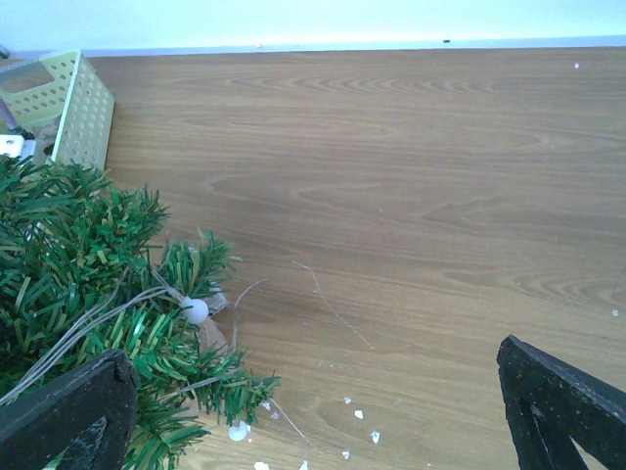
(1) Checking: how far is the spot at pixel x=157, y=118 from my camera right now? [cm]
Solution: 53.0 cm.
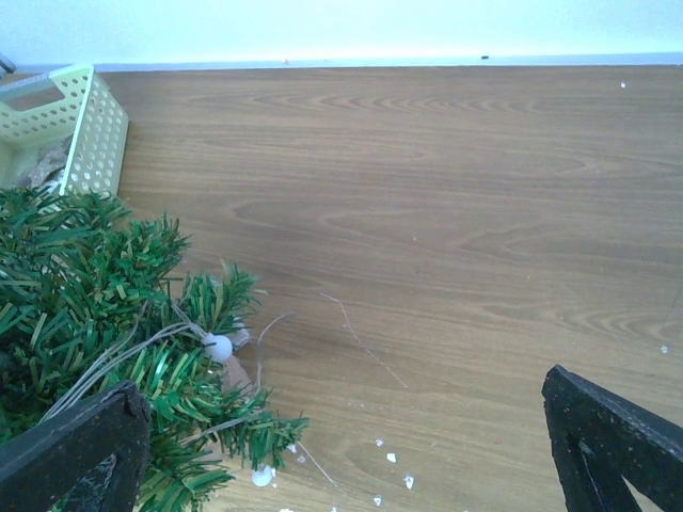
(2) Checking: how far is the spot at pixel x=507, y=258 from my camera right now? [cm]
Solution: 37.4 cm.
